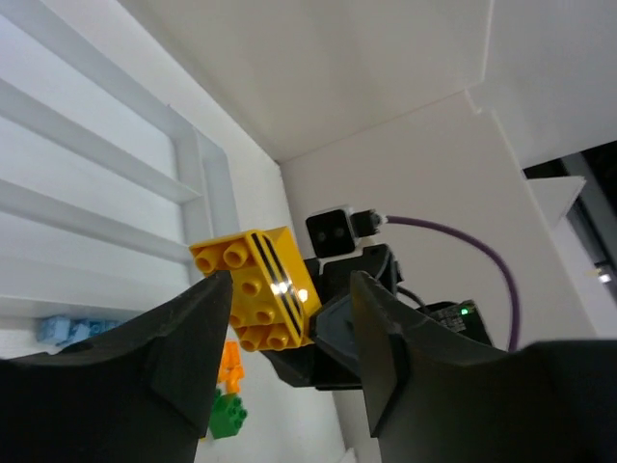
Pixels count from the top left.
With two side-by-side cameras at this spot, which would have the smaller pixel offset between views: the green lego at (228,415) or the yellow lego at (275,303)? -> the green lego
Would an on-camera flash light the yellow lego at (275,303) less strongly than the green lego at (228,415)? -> no
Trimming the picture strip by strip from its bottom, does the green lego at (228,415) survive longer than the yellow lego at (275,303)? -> no
